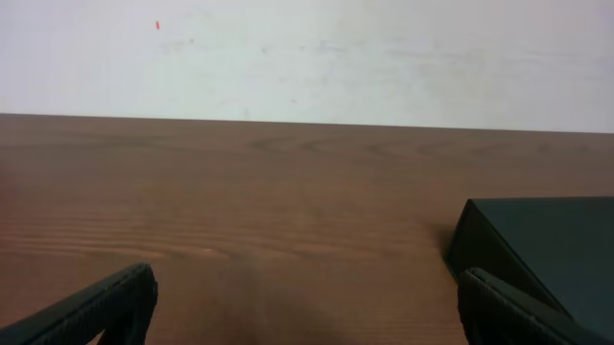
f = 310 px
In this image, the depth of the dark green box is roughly 23.0 centimetres.
